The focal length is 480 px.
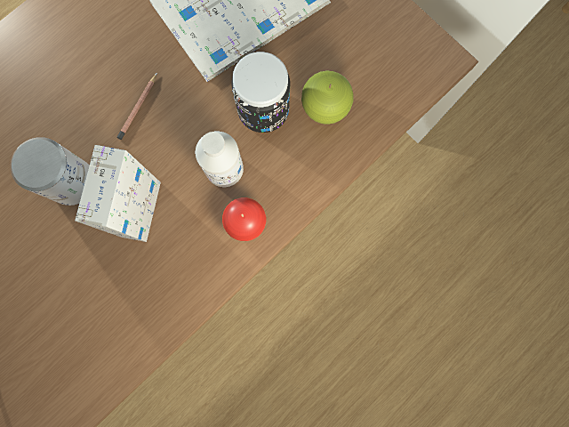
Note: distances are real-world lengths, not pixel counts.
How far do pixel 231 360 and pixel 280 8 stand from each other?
2.992 feet

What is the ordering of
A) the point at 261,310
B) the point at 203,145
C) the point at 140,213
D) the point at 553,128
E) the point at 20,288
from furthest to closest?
the point at 553,128 > the point at 261,310 > the point at 20,288 > the point at 140,213 > the point at 203,145

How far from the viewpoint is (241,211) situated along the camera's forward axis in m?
0.674

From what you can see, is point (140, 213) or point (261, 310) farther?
point (261, 310)

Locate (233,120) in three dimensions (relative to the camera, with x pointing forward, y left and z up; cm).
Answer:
(75.7, 8.1, 14.7)

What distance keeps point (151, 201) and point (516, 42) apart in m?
1.282

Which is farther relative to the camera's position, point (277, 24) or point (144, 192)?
point (277, 24)

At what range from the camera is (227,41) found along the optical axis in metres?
0.767

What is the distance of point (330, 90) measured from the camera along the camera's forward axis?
27.15 inches

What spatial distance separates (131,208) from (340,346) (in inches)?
33.52

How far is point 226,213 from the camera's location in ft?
2.239

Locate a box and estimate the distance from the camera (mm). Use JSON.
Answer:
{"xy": [118, 195], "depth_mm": 577}

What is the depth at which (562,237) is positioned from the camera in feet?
4.473

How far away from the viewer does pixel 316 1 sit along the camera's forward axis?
2.557 feet

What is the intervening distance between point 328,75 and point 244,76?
0.427 feet

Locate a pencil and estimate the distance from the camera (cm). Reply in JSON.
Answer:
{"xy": [136, 108], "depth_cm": 75.1}

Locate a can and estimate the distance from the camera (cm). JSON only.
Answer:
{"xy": [49, 171], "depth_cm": 62.9}

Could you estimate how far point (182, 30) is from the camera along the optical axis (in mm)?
769

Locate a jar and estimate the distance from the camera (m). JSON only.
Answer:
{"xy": [261, 92], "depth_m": 0.643}

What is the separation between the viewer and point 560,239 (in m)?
1.362

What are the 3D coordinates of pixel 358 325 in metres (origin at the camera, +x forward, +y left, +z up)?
(1.319, -0.205, -0.308)
